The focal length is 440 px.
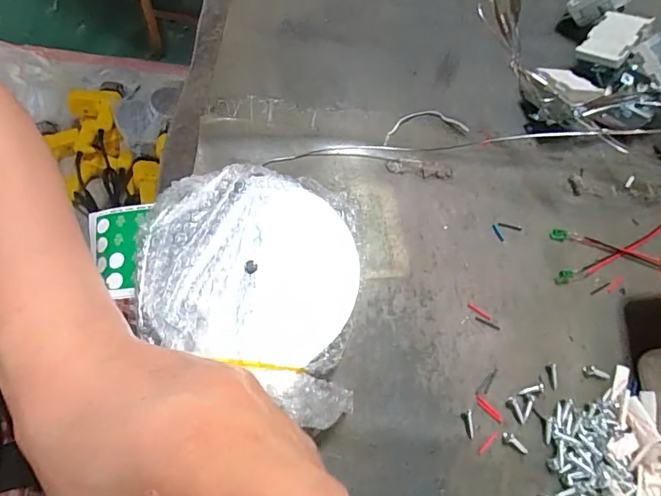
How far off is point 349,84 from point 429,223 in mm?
117

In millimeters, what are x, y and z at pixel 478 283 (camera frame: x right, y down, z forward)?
(89, 21, 280)

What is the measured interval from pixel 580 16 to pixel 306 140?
23.6 cm

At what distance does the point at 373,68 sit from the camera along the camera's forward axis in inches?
12.91

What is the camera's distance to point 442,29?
13.93 inches

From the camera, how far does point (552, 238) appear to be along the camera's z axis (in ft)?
0.97

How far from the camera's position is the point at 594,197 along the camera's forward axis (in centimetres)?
31.1

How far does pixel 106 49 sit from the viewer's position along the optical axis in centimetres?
122.5

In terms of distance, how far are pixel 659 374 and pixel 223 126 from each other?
287 millimetres

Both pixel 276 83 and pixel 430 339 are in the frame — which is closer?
pixel 430 339

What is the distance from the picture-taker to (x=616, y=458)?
0.24 meters

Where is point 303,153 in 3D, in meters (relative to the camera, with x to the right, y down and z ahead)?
(-0.019, -0.063, 0.295)

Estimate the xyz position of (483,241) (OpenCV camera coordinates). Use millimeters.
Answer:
(96, -5, 292)

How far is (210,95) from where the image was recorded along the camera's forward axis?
1.014 ft

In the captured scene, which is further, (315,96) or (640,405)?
(315,96)

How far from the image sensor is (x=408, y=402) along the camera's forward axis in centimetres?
24.8

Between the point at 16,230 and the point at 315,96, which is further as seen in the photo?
the point at 315,96

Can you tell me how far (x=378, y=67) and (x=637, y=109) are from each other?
17.6 cm

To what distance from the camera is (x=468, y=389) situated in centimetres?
25.7

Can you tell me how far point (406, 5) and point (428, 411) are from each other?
30.0 cm

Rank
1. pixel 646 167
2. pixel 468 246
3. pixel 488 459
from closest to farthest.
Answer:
pixel 488 459 → pixel 468 246 → pixel 646 167

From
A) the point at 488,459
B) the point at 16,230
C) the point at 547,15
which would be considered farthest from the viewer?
the point at 547,15

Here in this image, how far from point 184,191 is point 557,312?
0.764 ft
